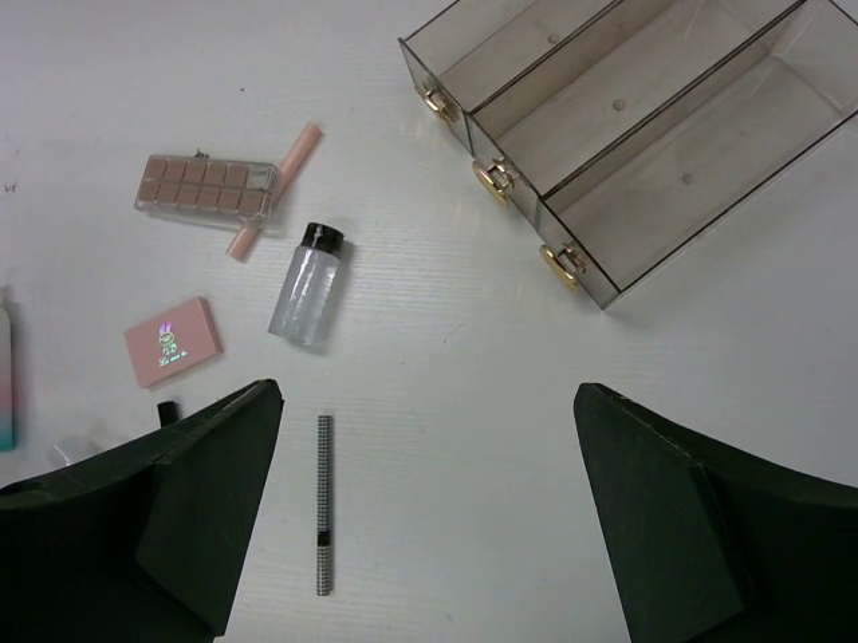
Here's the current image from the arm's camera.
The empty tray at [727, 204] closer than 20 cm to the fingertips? no
